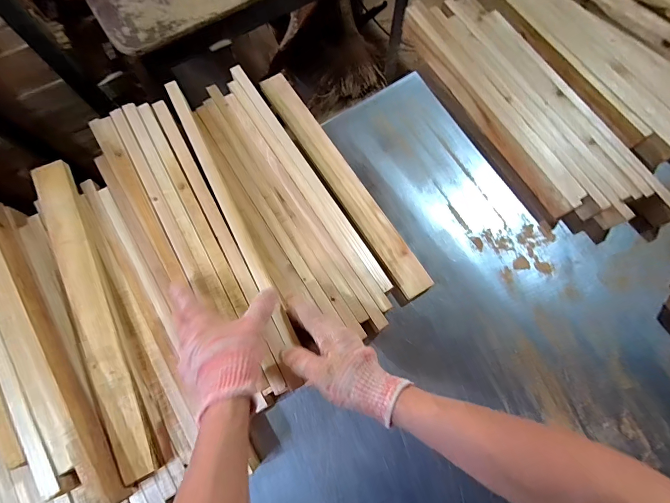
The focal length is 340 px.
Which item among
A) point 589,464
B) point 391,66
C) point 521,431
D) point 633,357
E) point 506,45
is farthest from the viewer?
point 391,66

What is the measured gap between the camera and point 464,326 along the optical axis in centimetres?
54.8

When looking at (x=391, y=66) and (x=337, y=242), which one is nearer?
(x=337, y=242)

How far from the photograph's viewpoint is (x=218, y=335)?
387 millimetres

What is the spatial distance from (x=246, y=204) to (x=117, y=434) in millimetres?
363

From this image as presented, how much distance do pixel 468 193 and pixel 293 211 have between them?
1.030 feet

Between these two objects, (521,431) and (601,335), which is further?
(601,335)

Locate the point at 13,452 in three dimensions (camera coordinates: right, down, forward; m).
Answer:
(-0.380, 0.237, 0.406)

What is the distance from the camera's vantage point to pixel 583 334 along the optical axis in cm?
54.3

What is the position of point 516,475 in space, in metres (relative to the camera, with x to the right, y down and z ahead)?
(0.159, 0.196, 0.301)

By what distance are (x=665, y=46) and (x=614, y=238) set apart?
376mm

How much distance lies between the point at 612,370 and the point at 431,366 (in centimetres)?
27.6

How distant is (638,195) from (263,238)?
616 millimetres

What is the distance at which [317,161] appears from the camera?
616mm

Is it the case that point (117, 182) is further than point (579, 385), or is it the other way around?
point (117, 182)

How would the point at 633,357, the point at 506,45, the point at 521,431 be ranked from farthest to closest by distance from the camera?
the point at 506,45, the point at 633,357, the point at 521,431

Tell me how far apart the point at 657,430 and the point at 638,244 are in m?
0.289

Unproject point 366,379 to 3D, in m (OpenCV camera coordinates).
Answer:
(0.035, 0.142, 0.381)

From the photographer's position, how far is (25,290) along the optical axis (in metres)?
0.488

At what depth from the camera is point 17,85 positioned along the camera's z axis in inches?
32.93

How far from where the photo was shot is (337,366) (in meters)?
0.381

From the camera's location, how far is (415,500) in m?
0.479

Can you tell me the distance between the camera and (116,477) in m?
0.427
